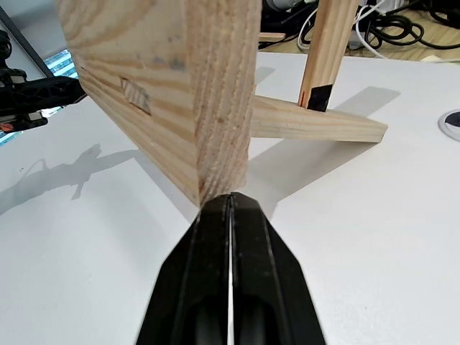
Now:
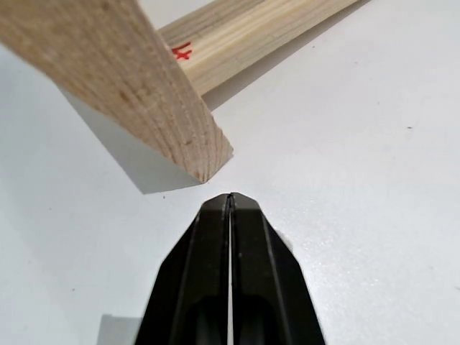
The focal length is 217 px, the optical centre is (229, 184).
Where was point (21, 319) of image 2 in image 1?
out of view
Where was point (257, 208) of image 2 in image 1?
on the gripper
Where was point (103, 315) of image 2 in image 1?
out of view
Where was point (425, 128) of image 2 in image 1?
out of view
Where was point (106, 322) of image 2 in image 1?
out of view
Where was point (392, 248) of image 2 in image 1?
out of view
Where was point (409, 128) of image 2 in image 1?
out of view
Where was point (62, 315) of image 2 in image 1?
out of view
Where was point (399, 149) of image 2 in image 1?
out of view
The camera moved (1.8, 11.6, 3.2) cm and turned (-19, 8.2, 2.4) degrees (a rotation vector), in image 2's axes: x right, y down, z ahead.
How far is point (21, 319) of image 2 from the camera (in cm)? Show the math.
Same point in image 1: out of view, so can't triangulate
Depth ≈ 10.5 cm
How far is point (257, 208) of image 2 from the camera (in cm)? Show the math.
Same point in image 1: it moves with the camera, so can't triangulate
Depth ≈ 8.3 cm
